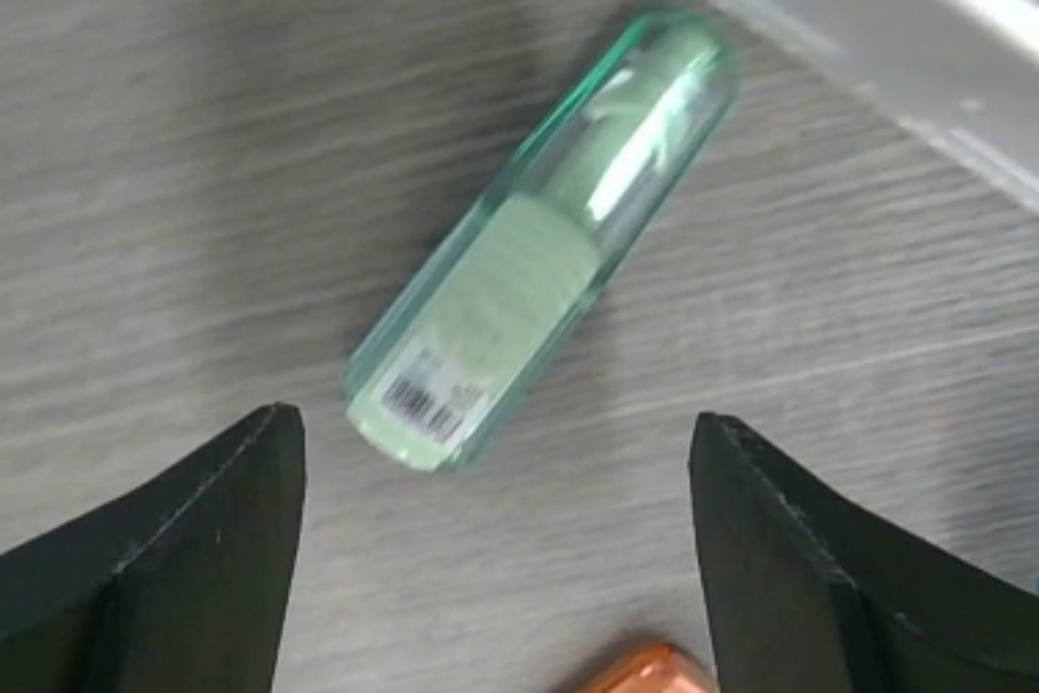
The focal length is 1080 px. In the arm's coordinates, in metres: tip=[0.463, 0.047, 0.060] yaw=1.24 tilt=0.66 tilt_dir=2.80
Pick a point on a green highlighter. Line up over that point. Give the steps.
Green highlighter: pixel (463, 342)
Where the gripper would land: (494, 388)
Gap right in the image ≈ -0.005 m
Gap up in the image ≈ 0.007 m
Image right, in the arm's axes = (cos(yaw), sin(yaw)) = (cos(1.24), sin(1.24)) = (0.325, 0.946)
Image up, in the arm's axes = (-sin(yaw), cos(yaw)) = (-0.946, 0.325)
Move = gap right × image right + gap up × image up = -0.005 × (0.325, 0.946) + 0.007 × (-0.946, 0.325) = (-0.008, -0.002) m
Target = tip + move = (0.463, 0.047) + (-0.008, -0.002) = (0.455, 0.045) m
Distance to move = √((-0.008)² + (-0.002)²) = 0.008 m
Lined up before the move (within 0.02 m)? 0.008 < 0.02, so yes
